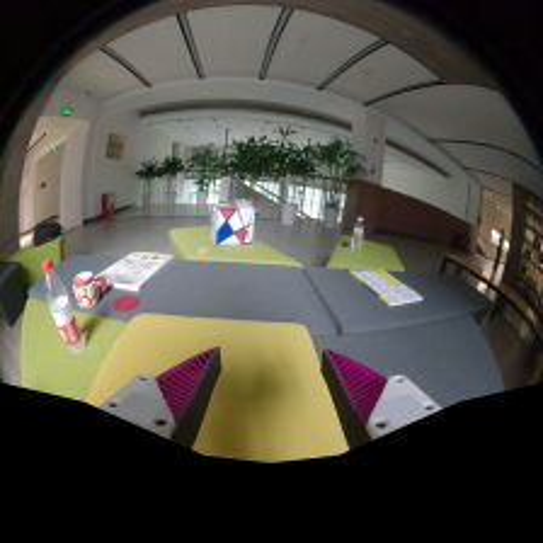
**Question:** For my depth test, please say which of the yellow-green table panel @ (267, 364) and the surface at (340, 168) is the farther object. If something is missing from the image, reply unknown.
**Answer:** The more distant is the surface at (340, 168).

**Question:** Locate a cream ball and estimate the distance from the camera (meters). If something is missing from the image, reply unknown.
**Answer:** unknown

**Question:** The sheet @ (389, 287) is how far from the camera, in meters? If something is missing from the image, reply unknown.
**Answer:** It's 0.82 m away.

